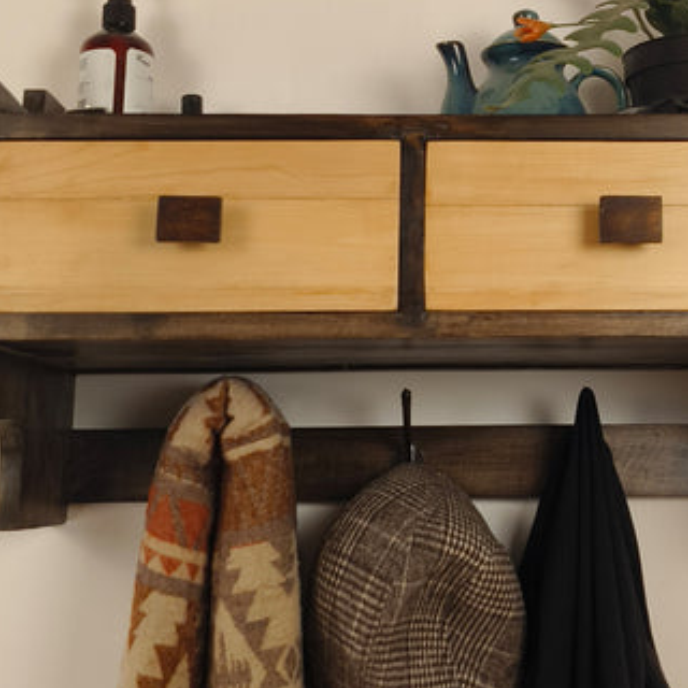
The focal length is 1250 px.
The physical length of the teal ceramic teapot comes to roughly 5.9 in.
